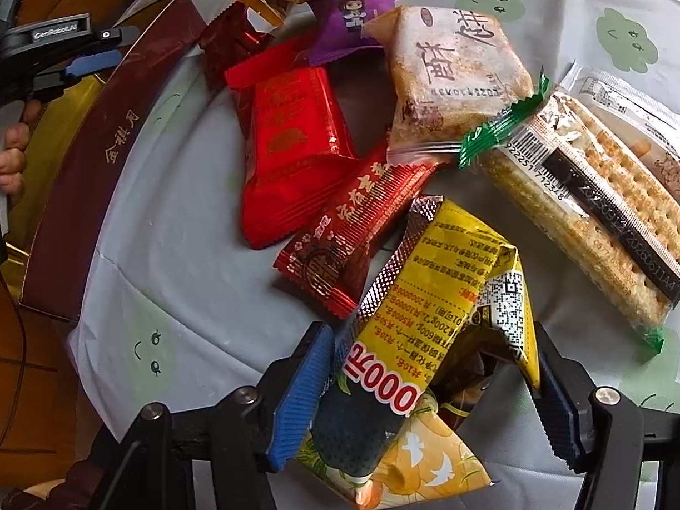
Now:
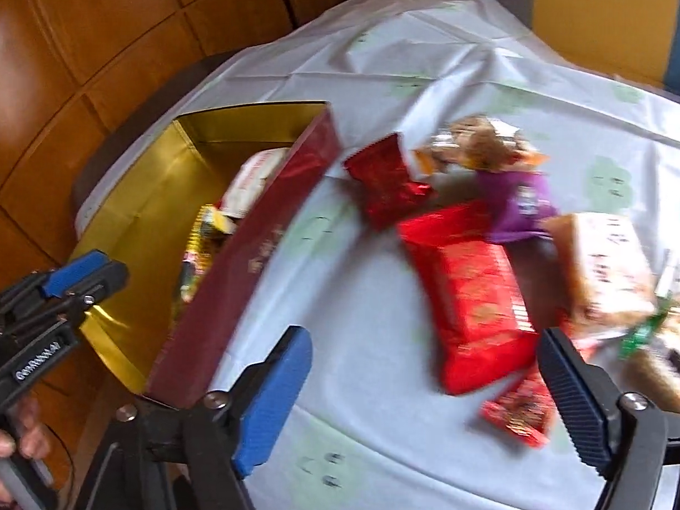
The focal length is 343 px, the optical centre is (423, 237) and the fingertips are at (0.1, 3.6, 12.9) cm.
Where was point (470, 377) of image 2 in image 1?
[268, 222]
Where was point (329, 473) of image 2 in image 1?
[154, 356]
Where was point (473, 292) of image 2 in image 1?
[277, 119]
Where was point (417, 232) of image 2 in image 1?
[238, 76]
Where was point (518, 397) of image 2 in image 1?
[311, 240]
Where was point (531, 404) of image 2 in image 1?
[330, 249]
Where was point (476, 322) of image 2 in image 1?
[273, 151]
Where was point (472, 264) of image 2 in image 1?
[282, 92]
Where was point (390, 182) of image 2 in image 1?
[229, 39]
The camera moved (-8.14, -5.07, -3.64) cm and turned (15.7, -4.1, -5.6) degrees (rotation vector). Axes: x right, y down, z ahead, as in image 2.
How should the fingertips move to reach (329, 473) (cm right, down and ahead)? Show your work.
Match in image 1: (154, 356)
Lens distortion: too large to triangulate
Depth by eye ~ 15.0 cm
Right of the camera ~ -5.1 cm
Down from the camera ~ 12.9 cm
Offset = (right, down, depth) - fingertips = (-5.1, 12.9, 15.0) - (0.1, 3.6, 12.9) = (-5.2, 9.3, 2.1) cm
Would closing now pinch that exact spot? no
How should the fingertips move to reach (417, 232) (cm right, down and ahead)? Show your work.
Match in image 1: (238, 76)
Lens distortion: too large to triangulate
Depth by eye ~ 22.4 cm
Right of the camera = (x - centre x) * depth / focal length = (417 - 423) * 22.4 / 343 = -0.4 cm
Down from the camera = (y - centre y) * depth / focal length = (232 - 237) * 22.4 / 343 = -0.3 cm
Offset = (right, down, depth) - fingertips = (-0.4, -0.3, 22.4) - (0.1, 3.6, 12.9) = (-0.5, -3.9, 9.5) cm
Would closing now pinch that exact spot? no
